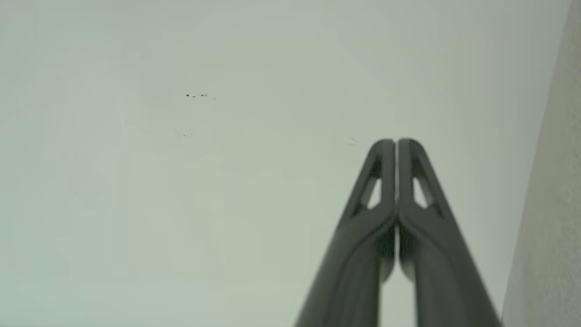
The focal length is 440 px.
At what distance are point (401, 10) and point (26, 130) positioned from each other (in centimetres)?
64.4

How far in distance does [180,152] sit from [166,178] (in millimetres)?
64

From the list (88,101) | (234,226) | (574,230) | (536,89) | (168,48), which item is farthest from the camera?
(234,226)

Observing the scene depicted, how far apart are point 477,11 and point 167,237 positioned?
2.271ft

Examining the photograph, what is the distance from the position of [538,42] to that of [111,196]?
76.6 cm

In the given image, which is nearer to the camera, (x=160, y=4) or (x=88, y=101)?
(x=160, y=4)

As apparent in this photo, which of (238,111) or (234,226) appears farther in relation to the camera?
(234,226)

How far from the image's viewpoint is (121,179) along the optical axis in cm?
83.2

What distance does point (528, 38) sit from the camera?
21.08 inches

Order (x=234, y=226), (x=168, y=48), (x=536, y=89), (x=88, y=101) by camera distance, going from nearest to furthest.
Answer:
(x=536, y=89) → (x=168, y=48) → (x=88, y=101) → (x=234, y=226)

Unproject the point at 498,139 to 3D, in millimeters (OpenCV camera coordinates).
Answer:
(332, -36, 642)

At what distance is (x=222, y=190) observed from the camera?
0.809m

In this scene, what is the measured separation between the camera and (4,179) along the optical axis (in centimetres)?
88.5

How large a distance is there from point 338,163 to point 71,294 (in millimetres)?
685

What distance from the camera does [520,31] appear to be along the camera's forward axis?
53.3 centimetres

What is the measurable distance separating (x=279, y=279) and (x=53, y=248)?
1.465ft

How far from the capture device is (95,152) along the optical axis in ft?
2.647

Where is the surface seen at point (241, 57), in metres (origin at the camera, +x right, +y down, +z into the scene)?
(-0.071, -0.157, 0.656)

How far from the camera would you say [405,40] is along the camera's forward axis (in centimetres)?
58.2

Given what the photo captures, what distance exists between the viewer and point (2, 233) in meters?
0.972

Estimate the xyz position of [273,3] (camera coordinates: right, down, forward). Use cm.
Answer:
(-2.4, -22.1, 59.9)

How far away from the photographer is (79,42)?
69.1 centimetres

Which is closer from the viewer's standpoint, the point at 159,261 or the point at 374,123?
the point at 374,123
